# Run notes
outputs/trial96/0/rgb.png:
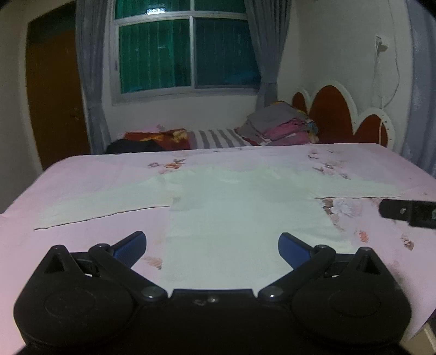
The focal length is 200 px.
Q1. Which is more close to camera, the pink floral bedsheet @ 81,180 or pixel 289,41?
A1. The pink floral bedsheet @ 81,180.

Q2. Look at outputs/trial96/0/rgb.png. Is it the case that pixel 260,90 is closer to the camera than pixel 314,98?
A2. No.

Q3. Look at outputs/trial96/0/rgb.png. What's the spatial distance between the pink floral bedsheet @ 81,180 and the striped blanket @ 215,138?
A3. 1.45 m.

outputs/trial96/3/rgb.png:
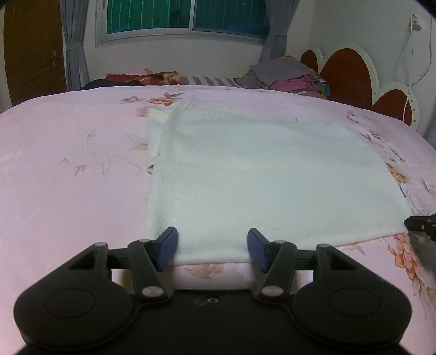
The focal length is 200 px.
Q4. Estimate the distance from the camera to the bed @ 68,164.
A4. 0.20 m.

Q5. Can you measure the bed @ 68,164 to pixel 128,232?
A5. 0.14 m.

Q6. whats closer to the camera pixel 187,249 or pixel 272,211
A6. Pixel 187,249.

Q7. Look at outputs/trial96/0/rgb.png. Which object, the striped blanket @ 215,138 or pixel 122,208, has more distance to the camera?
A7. The striped blanket @ 215,138.

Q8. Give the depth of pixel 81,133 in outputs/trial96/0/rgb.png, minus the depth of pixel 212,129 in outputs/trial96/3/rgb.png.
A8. 1.54 m.

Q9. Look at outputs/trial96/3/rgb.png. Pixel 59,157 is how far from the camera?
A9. 0.21 m.

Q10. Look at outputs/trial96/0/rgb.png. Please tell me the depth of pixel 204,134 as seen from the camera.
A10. 1.97 m.

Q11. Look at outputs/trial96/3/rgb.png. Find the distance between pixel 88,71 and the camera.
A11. 1.39 m.

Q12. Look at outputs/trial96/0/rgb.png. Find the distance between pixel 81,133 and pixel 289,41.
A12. 2.58 m.

